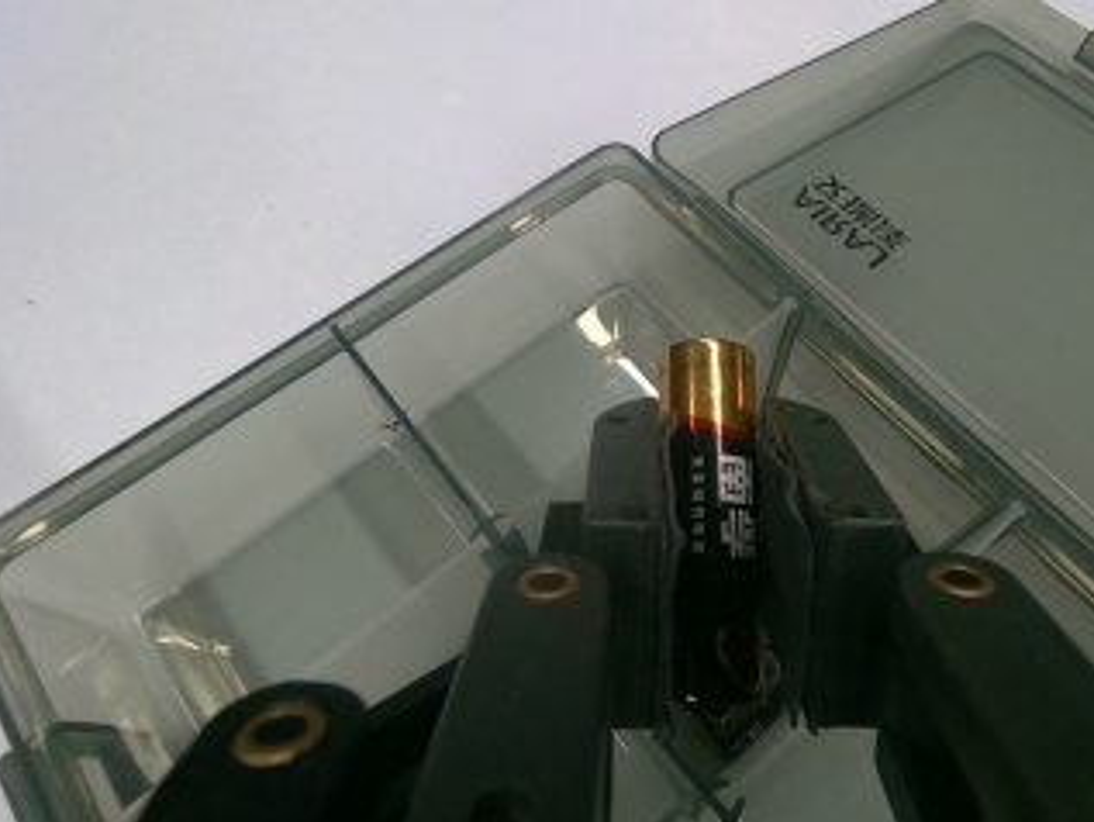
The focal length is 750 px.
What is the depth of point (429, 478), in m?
0.159
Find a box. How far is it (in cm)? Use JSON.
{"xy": [1033, 267], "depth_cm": 18.2}
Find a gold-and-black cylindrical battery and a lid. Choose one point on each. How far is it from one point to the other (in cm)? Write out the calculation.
Gold-and-black cylindrical battery: pixel (705, 367), depth ~ 9.6 cm
Lid: pixel (1092, 267), depth ~ 18.2 cm
Offset in the image plane ~ 10.6 cm
Depth offset = 18.2 - 9.6 = 8.6 cm
Straight-line distance = sqrt(offset in the image plane**2 + depth offset**2) = sqrt(10.6**2 + 8.6**2) = 13.6 cm
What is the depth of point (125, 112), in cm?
20.6
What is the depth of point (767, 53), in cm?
21.6
